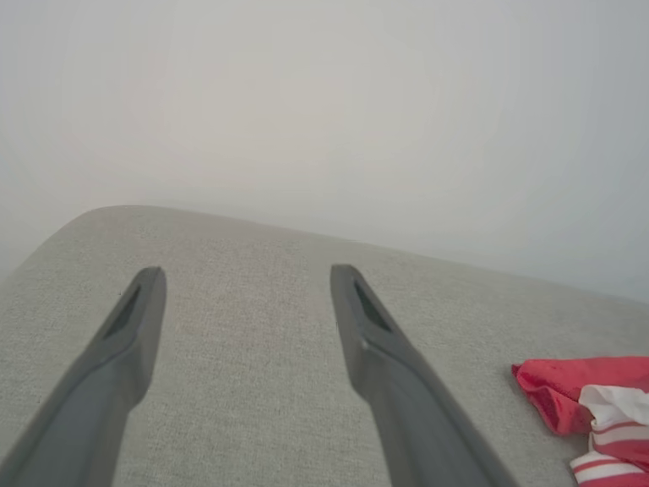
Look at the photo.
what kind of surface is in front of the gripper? a grey fabric-covered surface
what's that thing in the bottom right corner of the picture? a crumpled piece of fabric, maybe clothing
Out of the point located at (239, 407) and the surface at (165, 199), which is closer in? point located at (239, 407)
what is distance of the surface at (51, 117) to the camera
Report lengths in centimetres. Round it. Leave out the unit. 54
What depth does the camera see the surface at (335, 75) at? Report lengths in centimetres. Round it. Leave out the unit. 56
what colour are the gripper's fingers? the gripper's fingers are dark grey.
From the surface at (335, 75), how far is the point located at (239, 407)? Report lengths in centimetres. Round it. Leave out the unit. 44
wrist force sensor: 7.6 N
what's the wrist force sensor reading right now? the wrist force sensor reads 7.6 N.
